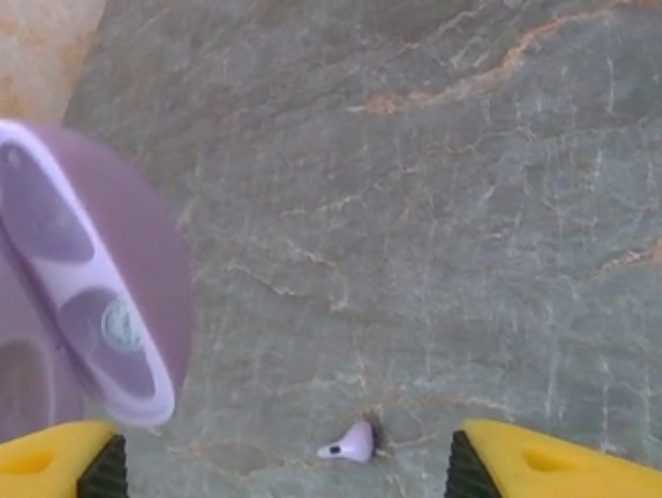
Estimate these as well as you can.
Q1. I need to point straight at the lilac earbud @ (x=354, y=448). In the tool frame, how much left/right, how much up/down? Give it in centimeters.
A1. 2.9 cm right; 18.3 cm down

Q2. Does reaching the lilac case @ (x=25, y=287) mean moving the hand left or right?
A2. left

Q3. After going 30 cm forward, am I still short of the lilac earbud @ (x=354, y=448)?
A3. no

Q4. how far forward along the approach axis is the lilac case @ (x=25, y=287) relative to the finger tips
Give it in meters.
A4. about 0.024 m

